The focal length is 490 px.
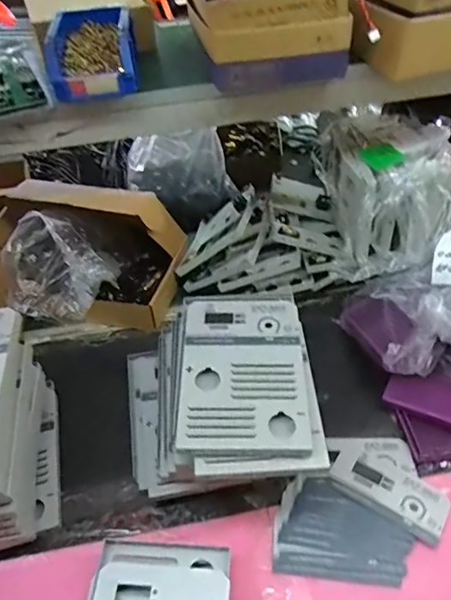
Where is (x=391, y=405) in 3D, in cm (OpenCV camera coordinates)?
(24.9, 15.9, 74.1)

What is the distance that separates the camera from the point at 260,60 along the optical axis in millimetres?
615

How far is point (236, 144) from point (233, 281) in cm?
46.7

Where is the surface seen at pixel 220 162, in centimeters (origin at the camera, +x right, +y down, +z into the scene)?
(-1.1, -31.0, 110.3)

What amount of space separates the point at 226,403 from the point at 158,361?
0.208 meters

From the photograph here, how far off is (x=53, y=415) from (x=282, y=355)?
0.374 metres

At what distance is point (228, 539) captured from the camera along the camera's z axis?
61.7 cm

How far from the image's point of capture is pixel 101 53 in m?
0.640

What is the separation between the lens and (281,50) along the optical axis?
2.006 ft

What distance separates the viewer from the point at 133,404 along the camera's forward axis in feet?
2.491

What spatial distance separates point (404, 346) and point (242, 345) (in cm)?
25.8

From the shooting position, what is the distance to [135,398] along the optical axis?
765 mm

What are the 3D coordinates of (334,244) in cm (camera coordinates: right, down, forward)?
(20.7, -10.6, 93.2)

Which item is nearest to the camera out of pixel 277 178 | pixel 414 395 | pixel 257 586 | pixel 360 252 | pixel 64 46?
pixel 257 586

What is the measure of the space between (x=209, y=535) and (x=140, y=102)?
0.591 meters

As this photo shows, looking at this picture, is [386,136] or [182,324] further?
[386,136]

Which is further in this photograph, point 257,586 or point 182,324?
point 182,324

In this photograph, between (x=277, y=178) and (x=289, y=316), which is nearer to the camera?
(x=289, y=316)

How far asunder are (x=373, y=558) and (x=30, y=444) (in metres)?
0.462

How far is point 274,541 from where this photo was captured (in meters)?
0.614

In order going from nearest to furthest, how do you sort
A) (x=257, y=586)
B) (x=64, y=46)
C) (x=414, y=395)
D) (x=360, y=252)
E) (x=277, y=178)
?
(x=257, y=586) < (x=64, y=46) < (x=414, y=395) < (x=360, y=252) < (x=277, y=178)

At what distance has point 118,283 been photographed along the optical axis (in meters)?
0.944

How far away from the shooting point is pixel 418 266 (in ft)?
2.680
